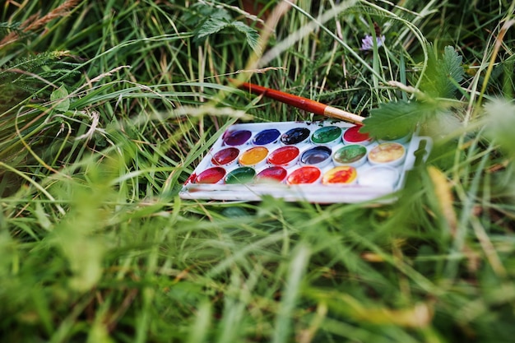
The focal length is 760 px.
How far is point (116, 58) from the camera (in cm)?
76.1
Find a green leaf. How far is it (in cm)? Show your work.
Location: (395, 118)
Edge pixels: (359, 130), (432, 107)
Apparent size = √((432 − 359)² + (130 − 107)²) = 77 px
True size ≈ 5.9 cm
Distance from the camera = focal length × true size / apparent size = 760 × 5.9 / 77 = 58.2 cm
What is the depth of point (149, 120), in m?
0.729
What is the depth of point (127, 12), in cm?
79.9
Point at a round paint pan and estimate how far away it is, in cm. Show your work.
Location: (378, 177)
Edge pixels: (358, 178), (398, 175)
Apparent size = √((398 − 358)² + (178 − 175)²) = 40 px
True size ≈ 3.0 cm
Distance from the camera = focal length × true size / apparent size = 760 × 3.0 / 40 = 57.0 cm
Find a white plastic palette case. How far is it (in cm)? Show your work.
Location: (303, 164)
Edge pixels: (197, 167), (426, 157)
Apparent size = √((426 − 197)² + (167 − 157)²) = 229 px
True size ≈ 18.6 cm
Distance from the camera = focal length × true size / apparent size = 760 × 18.6 / 229 = 61.7 cm
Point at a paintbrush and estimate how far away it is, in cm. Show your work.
Location: (301, 103)
Edge pixels: (230, 80), (362, 121)
Apparent size = √((362 − 230)² + (121 − 80)²) = 138 px
True size ≈ 12.2 cm
Distance from the camera = focal length × true size / apparent size = 760 × 12.2 / 138 = 67.2 cm
